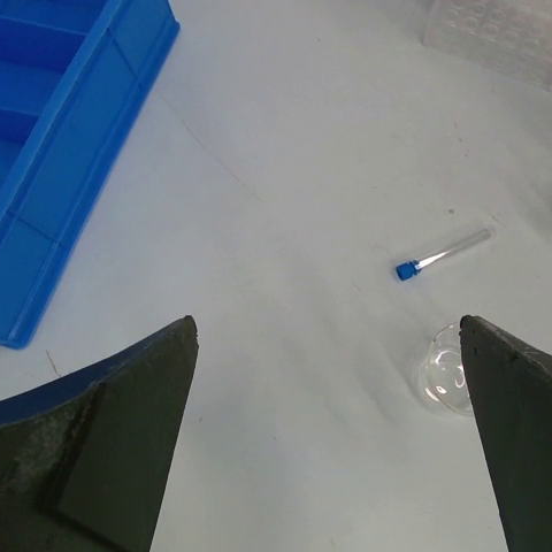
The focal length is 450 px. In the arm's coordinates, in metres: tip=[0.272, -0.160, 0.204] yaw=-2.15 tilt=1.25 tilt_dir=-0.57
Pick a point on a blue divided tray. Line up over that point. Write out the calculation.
Blue divided tray: pixel (84, 98)
Going straight down, the gripper lands at: (341, 398)
Error right in the image ≈ -0.193 m
Error up in the image ≈ 0.214 m
Image right, in the arm's axes = (cos(yaw), sin(yaw)) = (cos(-2.15), sin(-2.15)) = (-0.547, -0.837)
Image up, in the arm's axes = (-sin(yaw), cos(yaw)) = (0.837, -0.547)
Move = error right × image right + error up × image up = -0.193 × (-0.547, -0.837) + 0.214 × (0.837, -0.547) = (0.285, 0.044) m
New position = tip + move = (0.272, -0.160) + (0.285, 0.044) = (0.557, -0.116) m
Distance to move = √(0.285² + 0.044²) = 0.288 m
Lined up before the move (within 0.02 m)? 0.288 ≥ 0.02, so no
